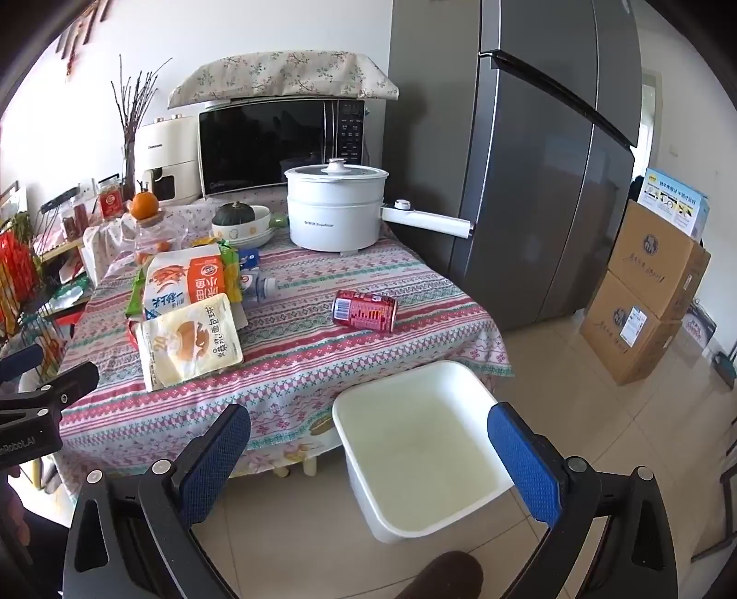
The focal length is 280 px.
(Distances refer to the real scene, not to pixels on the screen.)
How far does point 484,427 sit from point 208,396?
1.265 feet

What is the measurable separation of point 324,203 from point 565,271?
2.698 feet

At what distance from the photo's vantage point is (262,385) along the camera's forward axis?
1.024 feet

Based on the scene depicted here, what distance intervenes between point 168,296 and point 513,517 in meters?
0.734

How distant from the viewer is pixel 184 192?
25.66 inches

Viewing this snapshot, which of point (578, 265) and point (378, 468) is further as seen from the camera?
point (578, 265)

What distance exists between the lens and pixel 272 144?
598 millimetres

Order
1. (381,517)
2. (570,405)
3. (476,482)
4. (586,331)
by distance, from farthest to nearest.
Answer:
(586,331) → (570,405) → (476,482) → (381,517)

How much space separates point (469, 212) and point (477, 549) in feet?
2.364

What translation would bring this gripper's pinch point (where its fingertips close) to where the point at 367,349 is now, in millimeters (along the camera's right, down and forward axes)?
(-5, -3, 244)

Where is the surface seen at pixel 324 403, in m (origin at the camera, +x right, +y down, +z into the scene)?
(-0.062, 0.106, 0.367)

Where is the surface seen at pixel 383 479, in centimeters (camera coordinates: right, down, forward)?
(2.4, 29.6, 48.5)

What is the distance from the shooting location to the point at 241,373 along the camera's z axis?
325 millimetres

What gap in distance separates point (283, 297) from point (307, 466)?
1.052 ft

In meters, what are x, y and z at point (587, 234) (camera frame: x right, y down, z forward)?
(0.756, -0.312, 0.740)

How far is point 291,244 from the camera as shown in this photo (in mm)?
638

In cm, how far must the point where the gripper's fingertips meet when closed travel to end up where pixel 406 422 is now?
38.9

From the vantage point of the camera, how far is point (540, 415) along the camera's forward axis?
0.647m

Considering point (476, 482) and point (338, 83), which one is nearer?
point (476, 482)

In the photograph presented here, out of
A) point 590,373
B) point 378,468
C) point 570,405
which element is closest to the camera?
point 378,468

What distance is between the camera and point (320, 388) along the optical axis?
1.105 feet

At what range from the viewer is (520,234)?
63.2 cm

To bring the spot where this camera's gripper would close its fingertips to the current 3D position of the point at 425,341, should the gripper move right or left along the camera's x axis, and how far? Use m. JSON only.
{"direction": "right", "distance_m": 0.077}

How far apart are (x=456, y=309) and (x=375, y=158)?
81.7 cm

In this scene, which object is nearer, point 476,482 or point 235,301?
point 235,301

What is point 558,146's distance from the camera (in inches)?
19.62

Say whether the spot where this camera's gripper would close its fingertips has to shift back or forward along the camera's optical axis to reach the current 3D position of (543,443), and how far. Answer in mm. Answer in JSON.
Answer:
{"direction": "back", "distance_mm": 54}
